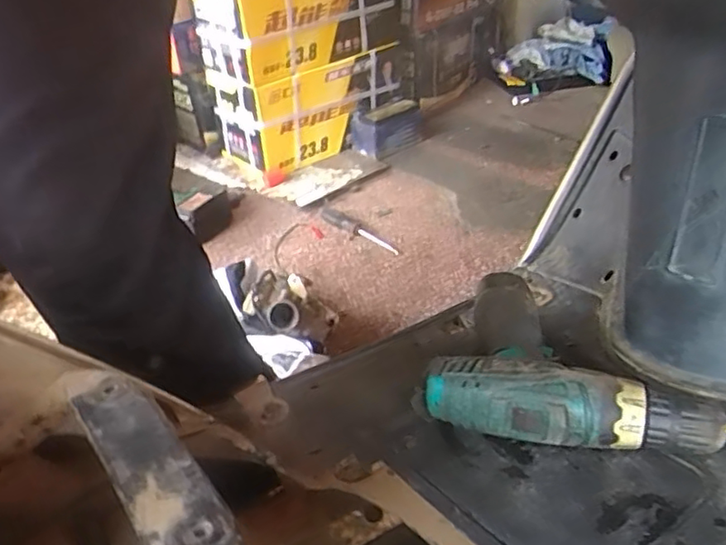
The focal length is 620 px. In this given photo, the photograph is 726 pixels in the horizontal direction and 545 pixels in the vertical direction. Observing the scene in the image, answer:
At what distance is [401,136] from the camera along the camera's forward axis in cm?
140.0

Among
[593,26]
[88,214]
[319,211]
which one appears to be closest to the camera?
[88,214]

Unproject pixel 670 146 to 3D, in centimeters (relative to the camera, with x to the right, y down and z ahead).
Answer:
(23.8, -9.8, 47.7)

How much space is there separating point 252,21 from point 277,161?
0.910 ft

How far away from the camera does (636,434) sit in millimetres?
393

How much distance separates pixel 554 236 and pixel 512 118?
0.947 metres

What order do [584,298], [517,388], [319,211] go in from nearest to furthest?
1. [517,388]
2. [584,298]
3. [319,211]

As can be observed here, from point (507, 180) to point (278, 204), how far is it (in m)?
0.473

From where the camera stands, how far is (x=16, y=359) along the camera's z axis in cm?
37.2

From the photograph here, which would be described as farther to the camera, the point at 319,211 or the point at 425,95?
the point at 425,95

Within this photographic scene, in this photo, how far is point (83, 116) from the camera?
345 mm

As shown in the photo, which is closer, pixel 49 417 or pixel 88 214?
pixel 49 417

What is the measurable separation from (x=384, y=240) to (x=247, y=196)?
32.4 centimetres

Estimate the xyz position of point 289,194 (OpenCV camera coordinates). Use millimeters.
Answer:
(-147, -157, 1232)

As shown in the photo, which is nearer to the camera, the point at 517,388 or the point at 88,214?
the point at 88,214

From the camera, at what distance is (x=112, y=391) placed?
278 mm

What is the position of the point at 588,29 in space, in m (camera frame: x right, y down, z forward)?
(0.602, -0.650, 1.646)

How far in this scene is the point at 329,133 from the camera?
1347 millimetres

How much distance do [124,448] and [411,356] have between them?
0.351 m

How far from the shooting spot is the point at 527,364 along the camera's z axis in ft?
1.382

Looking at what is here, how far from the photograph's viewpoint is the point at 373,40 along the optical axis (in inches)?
51.82

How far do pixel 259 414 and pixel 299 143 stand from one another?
922 mm

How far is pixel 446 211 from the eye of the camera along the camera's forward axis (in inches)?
47.65
